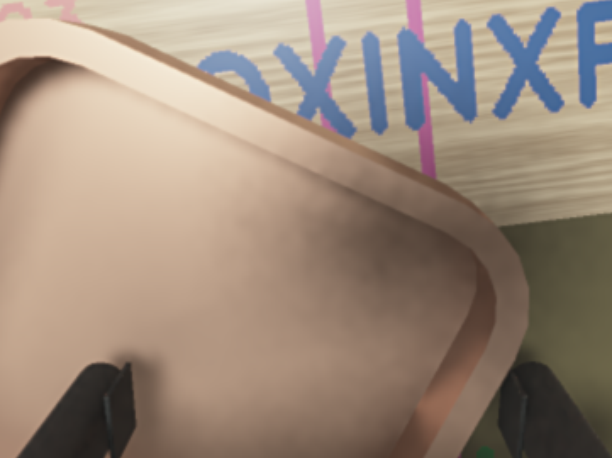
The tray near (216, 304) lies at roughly 150 millimetres from the camera.
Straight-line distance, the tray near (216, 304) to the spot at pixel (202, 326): 6 millimetres.
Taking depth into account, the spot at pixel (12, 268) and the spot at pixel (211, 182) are 50 millimetres apart.
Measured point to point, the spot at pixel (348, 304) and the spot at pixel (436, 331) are 22 millimetres apart.
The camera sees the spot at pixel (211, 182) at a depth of 142 millimetres.
